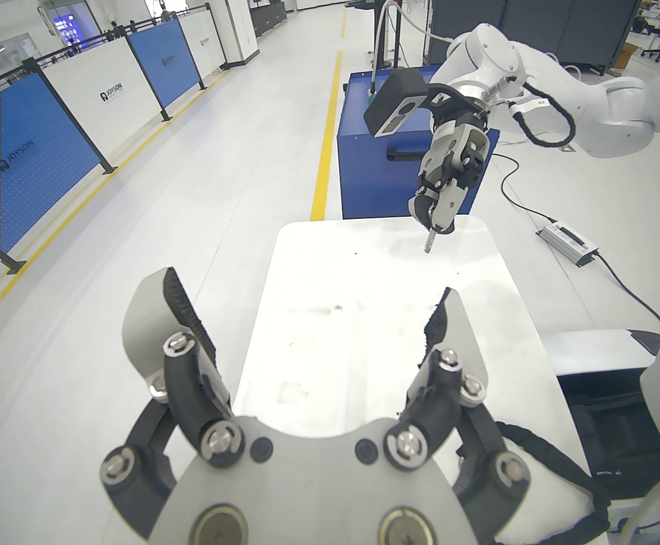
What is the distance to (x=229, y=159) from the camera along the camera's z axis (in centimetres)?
243.6

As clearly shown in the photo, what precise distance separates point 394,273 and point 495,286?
0.23 metres

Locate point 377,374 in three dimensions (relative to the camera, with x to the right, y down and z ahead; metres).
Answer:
(0.118, 0.186, 0.470)

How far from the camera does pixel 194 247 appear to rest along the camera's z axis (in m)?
1.70

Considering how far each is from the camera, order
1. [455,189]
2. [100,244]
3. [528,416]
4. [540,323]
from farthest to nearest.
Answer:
1. [100,244]
2. [540,323]
3. [528,416]
4. [455,189]

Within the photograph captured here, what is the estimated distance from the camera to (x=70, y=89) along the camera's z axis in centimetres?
221.5

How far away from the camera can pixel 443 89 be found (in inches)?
10.36

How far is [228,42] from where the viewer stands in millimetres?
4634

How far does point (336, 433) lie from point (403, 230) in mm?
541

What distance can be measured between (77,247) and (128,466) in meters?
2.68

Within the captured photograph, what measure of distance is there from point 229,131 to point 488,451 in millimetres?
3511

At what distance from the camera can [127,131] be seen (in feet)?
9.71

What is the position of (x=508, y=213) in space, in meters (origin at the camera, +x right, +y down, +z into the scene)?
(1.225, -0.400, 1.514)

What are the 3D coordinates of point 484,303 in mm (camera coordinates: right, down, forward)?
(371, 58, 529)

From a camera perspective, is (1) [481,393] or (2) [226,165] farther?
(2) [226,165]

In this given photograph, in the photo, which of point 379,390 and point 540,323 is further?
point 540,323

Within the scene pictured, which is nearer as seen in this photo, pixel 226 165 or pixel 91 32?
pixel 226 165

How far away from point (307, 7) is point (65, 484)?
9699mm

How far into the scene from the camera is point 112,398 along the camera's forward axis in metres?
1.11

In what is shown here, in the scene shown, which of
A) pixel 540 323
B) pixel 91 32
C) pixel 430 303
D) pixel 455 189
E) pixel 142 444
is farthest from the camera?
pixel 91 32

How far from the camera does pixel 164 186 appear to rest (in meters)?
2.29

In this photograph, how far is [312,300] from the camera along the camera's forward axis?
56.3cm

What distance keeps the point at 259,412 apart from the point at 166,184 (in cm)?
256.2
